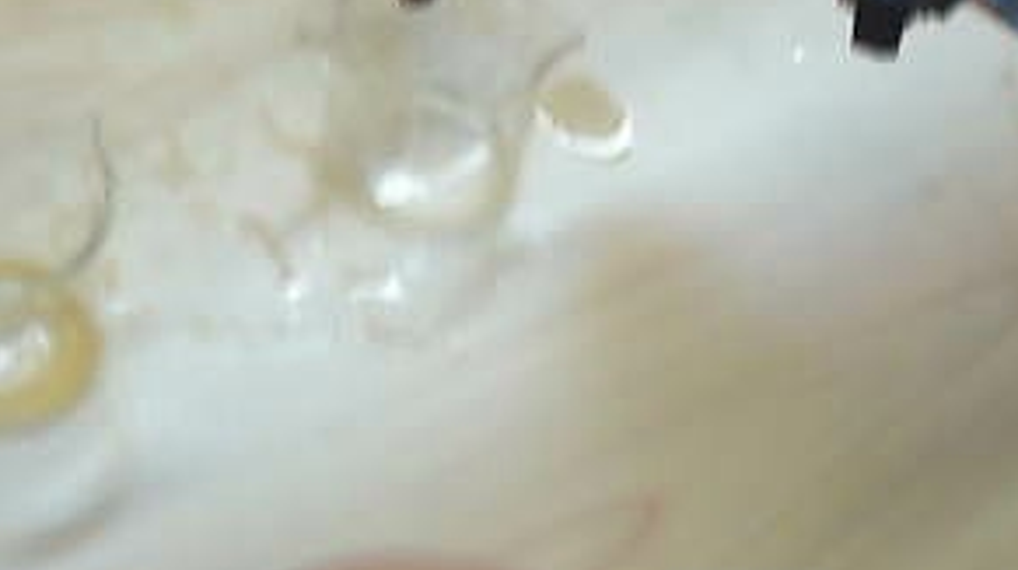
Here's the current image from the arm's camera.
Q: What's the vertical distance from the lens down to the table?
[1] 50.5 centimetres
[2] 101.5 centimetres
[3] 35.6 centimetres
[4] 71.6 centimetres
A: [3] 35.6 centimetres
